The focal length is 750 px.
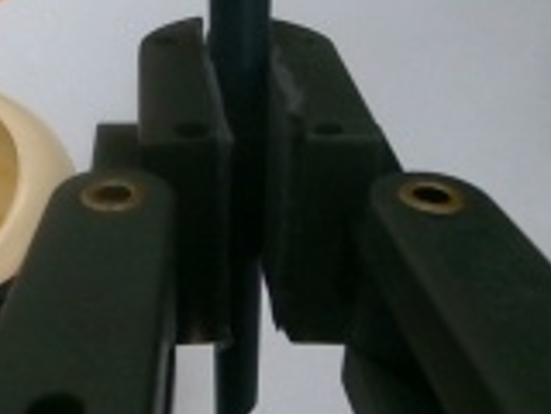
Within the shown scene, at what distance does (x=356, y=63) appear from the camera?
361 mm

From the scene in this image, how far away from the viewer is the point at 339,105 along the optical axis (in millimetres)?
92

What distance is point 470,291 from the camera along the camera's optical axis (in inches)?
2.67

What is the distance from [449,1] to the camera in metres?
0.391

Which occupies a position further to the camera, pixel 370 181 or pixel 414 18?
pixel 414 18

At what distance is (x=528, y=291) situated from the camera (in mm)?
69

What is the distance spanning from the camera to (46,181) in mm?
188

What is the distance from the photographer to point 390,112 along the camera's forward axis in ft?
1.117

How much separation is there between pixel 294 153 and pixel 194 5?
0.323m

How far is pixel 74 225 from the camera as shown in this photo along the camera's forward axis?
0.236 ft

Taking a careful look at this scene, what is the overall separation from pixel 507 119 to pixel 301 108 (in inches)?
10.59

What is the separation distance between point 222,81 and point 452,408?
0.177 feet

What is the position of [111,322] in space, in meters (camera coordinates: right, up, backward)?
(-0.014, -0.010, -0.061)

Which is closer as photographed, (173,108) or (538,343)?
(538,343)

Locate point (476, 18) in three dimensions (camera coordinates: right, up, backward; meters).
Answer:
(0.100, 0.095, -0.383)

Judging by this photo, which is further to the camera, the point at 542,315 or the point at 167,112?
the point at 167,112

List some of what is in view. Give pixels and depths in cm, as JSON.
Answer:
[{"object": "thin dark stick", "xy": [239, 1], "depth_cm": 9.5}]

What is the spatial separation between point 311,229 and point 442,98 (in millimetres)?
272
